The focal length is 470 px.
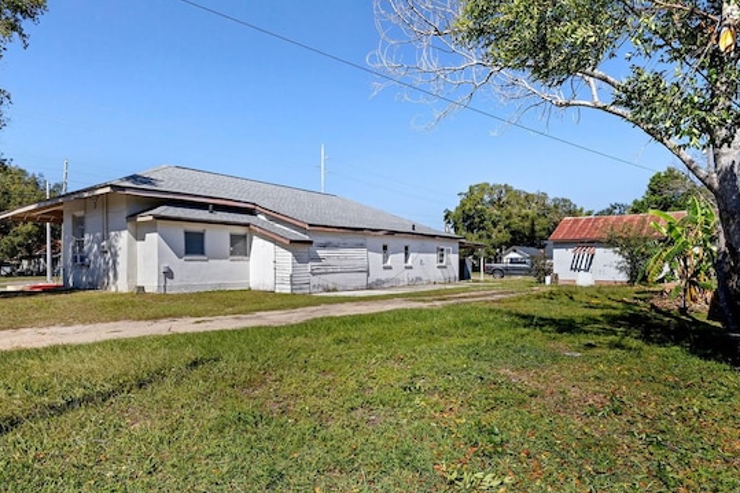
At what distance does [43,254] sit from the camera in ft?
152

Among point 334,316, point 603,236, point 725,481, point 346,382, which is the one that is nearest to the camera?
point 725,481

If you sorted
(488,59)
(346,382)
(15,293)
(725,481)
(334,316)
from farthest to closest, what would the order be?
(15,293) > (334,316) > (488,59) > (346,382) > (725,481)

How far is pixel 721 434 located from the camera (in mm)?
4237

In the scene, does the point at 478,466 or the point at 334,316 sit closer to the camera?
the point at 478,466

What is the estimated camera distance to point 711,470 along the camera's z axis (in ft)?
11.5

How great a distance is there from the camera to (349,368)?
6.03 m

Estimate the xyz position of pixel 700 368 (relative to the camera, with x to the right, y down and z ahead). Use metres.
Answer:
(4.75, 1.76, 6.73)

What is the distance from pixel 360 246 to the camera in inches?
897

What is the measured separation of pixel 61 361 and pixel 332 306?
8571 mm

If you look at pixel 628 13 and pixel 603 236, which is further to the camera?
pixel 603 236

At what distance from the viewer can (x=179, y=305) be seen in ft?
43.7

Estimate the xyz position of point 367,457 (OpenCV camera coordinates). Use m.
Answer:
(-0.02, 1.63, 3.55)

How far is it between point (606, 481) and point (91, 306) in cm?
1343

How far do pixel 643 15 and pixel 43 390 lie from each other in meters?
7.79

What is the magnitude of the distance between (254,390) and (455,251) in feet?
86.6

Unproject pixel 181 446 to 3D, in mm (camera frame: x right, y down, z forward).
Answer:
(-1502, 1601, 3654)

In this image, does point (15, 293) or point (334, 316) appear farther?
point (15, 293)

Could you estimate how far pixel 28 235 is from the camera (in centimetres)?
4347

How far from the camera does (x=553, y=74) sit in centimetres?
751

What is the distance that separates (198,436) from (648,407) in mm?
4466

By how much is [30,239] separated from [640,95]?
52120 mm

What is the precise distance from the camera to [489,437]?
3.96 m
